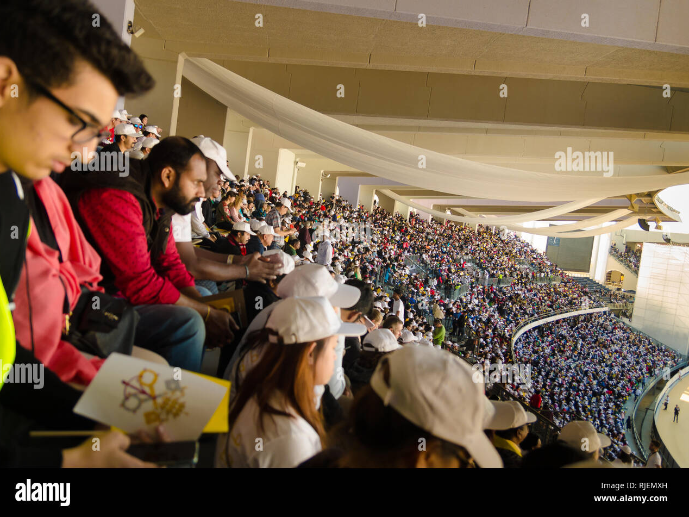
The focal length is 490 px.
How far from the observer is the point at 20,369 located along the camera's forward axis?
94 cm

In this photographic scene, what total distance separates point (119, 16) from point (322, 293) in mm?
4356

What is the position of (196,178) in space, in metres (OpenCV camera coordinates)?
(-0.62, -0.33, 2.06)

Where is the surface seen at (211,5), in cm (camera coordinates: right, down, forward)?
(-146, -278, 543)

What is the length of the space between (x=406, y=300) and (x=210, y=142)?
12.6m

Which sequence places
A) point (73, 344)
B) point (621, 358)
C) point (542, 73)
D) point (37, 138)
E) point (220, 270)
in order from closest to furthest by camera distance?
point (37, 138) → point (73, 344) → point (220, 270) → point (542, 73) → point (621, 358)

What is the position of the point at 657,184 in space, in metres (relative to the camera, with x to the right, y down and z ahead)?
(4.31, -1.02, 6.84)

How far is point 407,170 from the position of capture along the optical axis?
5606 millimetres

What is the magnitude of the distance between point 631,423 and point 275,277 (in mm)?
24510

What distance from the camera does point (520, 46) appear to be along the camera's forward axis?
5.94m

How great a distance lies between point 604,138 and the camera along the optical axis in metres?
11.4

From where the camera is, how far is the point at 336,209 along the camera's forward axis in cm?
2319

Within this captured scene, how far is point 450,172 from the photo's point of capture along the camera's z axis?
550 cm

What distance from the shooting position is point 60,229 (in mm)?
1313

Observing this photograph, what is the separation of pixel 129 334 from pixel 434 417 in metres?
0.90

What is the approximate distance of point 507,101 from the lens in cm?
945

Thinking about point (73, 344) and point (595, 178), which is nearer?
point (73, 344)

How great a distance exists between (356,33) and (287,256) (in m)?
3.97

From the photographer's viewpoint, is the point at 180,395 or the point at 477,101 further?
the point at 477,101

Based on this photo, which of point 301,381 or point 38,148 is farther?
point 301,381

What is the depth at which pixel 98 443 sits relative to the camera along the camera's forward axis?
2.86 ft

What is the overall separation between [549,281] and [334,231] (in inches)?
1149

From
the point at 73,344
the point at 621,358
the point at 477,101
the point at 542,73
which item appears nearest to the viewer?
the point at 73,344
